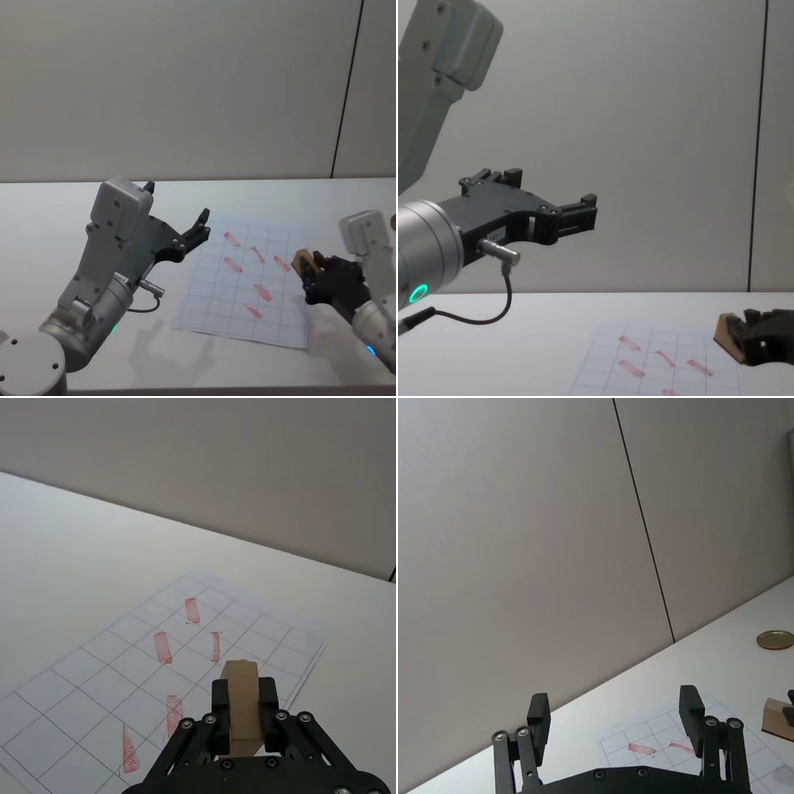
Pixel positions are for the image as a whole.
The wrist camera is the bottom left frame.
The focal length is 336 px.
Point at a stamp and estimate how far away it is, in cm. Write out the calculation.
Pixel: (241, 688)
Opposite edges: (229, 708), (259, 706)
Apparent size = sqrt((259 - 229)**2 + (708 - 706)**2) = 30 px
Physical size ~ 1.4 cm
Distance from the camera = focal length * physical size / apparent size = 336 * 1.4 / 30 = 15.7 cm
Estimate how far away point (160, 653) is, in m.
0.329
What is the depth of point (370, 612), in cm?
42.8
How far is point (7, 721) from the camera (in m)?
0.258
